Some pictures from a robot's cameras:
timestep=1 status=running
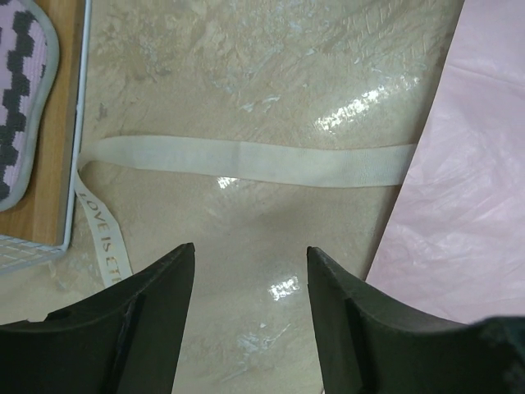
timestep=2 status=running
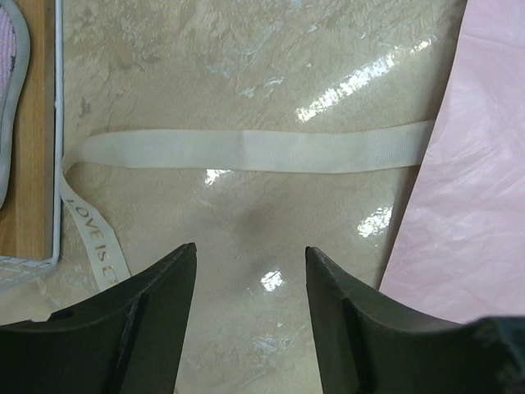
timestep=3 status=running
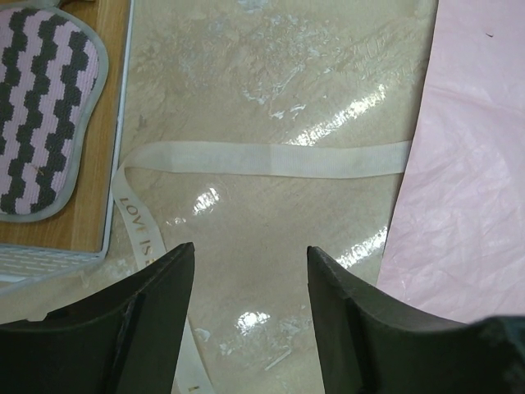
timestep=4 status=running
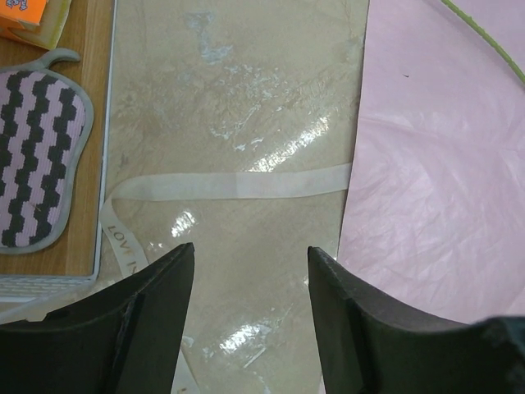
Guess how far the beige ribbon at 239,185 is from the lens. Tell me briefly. The beige ribbon at 239,185 is at a depth of 30.4cm.
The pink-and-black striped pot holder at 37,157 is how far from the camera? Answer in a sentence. The pink-and-black striped pot holder at 37,157 sits 25.6cm from the camera.
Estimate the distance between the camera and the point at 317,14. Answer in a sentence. The range from the camera to the point at 317,14 is 32.6cm.
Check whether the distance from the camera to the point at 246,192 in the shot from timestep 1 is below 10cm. Nope.
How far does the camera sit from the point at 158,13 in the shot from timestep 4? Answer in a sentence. The image puts the point at 158,13 in the shot from timestep 4 at a depth of 30.8cm.
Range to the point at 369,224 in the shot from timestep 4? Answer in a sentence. The distance between the camera and the point at 369,224 in the shot from timestep 4 comes out to 31.5cm.
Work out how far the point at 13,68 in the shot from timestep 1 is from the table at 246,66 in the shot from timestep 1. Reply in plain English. Straight-line distance, the point at 13,68 in the shot from timestep 1 to the table at 246,66 in the shot from timestep 1: 15.2cm.
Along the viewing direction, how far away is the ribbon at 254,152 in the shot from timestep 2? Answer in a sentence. The distance between the lens and the ribbon at 254,152 in the shot from timestep 2 is 20.4cm.
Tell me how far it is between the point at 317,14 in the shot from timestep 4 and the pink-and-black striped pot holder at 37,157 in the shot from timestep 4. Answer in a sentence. distance from the point at 317,14 in the shot from timestep 4 to the pink-and-black striped pot holder at 37,157 in the shot from timestep 4 is roughly 29.3cm
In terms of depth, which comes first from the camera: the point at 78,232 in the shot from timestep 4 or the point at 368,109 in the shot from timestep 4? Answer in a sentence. Checking the point at 78,232 in the shot from timestep 4 against the point at 368,109 in the shot from timestep 4, the one with less depth is the point at 78,232 in the shot from timestep 4.
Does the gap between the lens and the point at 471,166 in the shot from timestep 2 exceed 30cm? Nope.
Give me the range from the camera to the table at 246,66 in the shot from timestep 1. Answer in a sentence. The table at 246,66 in the shot from timestep 1 is at a depth of 21.5cm.
